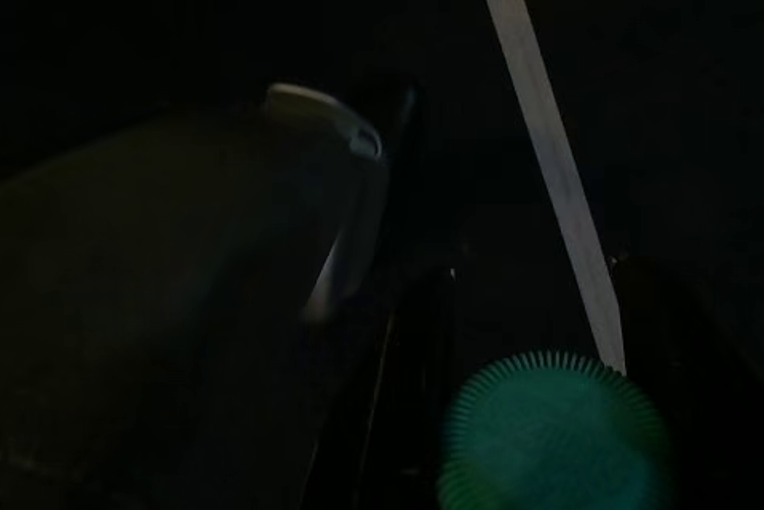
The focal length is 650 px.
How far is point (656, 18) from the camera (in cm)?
57.2
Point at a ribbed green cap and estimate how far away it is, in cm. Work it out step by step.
Position in the image: (557, 466)
Opposite edges: (443, 457), (670, 457)
Span in the image = 670 - 443 = 227 px
Actual span ≈ 2.4 cm
Depth = focal length · actual span / span in the image = 650 · 2.4 / 227 = 6.9 cm
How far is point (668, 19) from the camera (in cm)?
57.2
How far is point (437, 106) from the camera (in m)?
0.581
